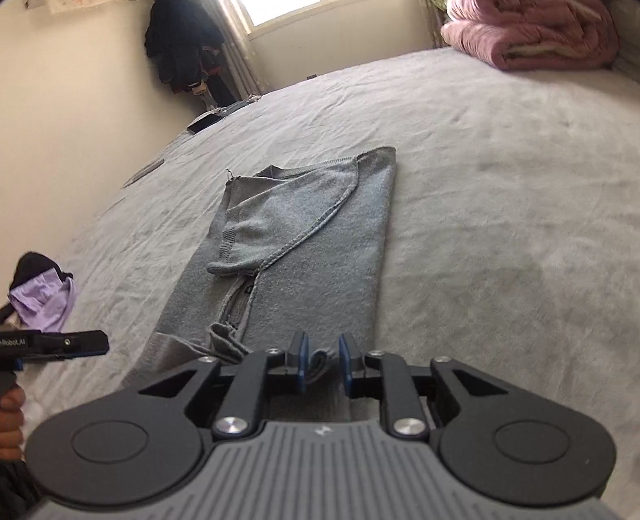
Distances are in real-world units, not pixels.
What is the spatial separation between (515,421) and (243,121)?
113.3 centimetres

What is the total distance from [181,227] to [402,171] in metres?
0.358

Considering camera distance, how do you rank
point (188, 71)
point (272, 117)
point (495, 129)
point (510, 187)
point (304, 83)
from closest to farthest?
point (510, 187)
point (495, 129)
point (272, 117)
point (304, 83)
point (188, 71)

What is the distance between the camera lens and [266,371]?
3.37 inches

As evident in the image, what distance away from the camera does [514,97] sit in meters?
0.433

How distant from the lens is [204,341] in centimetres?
24.2

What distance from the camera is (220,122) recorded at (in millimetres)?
1226

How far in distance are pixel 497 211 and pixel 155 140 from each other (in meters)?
2.348

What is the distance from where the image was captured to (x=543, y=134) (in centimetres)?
31.5

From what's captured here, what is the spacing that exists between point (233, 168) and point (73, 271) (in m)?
0.516

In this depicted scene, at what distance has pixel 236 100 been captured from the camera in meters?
2.325

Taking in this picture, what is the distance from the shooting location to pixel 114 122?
1.575 m

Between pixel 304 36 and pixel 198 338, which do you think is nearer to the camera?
pixel 198 338

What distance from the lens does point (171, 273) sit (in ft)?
1.224

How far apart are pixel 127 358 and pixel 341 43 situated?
2482mm

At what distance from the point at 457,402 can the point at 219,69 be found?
8.930 ft

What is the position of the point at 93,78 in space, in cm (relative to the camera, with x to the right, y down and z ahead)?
(-154.4, -125.1, 135.1)

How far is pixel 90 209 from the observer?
4.716 feet

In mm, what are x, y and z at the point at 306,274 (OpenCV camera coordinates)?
(-11, 13, 262)

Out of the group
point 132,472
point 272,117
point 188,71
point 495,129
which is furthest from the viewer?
point 188,71

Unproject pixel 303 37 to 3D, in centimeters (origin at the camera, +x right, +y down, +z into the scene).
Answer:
(-13.0, -178.6, 195.5)

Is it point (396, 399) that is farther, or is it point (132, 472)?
point (396, 399)

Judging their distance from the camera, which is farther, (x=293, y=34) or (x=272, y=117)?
(x=293, y=34)
